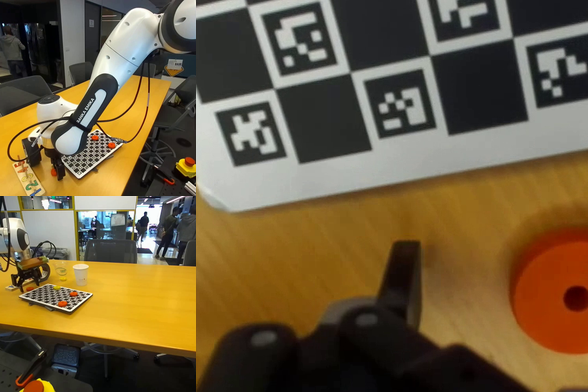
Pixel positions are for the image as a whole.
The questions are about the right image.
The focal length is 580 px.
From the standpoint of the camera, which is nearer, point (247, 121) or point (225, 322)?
point (247, 121)

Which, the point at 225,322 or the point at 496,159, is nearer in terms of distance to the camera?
the point at 496,159

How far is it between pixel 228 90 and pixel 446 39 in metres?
0.056

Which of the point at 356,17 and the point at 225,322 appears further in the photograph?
the point at 225,322

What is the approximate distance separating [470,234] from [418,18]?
0.062m

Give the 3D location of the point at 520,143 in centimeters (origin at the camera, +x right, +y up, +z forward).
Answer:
(3.2, 1.3, 13.9)

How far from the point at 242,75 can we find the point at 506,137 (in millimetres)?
67

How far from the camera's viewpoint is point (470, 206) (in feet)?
0.525

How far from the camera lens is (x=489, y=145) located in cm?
14.1

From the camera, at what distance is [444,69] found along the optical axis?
137mm

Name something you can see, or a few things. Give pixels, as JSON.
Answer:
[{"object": "orange ring", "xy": [577, 322]}]

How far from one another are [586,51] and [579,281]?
0.062 m

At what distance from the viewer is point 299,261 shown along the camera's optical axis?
17.4cm

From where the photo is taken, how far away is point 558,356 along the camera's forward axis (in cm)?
17.3

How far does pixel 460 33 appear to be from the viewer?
0.435 ft

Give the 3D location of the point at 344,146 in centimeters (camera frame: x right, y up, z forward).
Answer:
(-1.2, 1.3, 14.9)

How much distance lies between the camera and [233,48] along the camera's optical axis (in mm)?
146

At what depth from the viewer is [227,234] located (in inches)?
6.87
